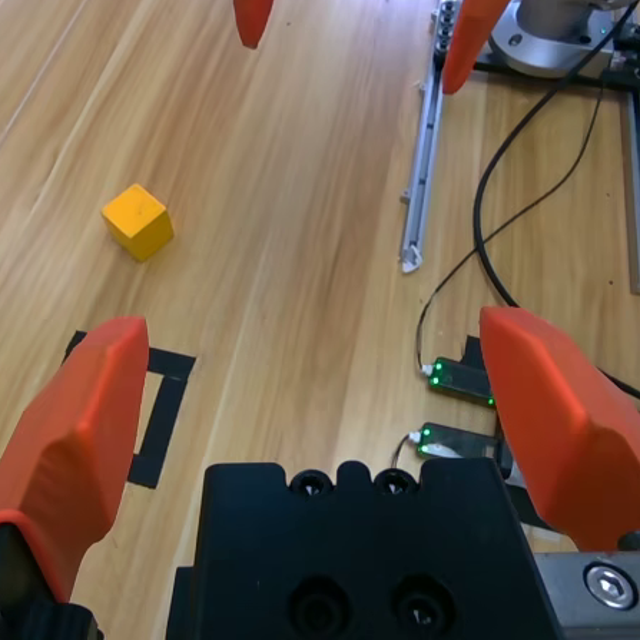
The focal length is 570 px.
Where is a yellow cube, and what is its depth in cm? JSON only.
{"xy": [136, 218], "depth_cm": 45.3}
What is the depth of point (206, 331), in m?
0.451
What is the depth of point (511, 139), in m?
0.532
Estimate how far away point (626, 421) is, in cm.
9.4
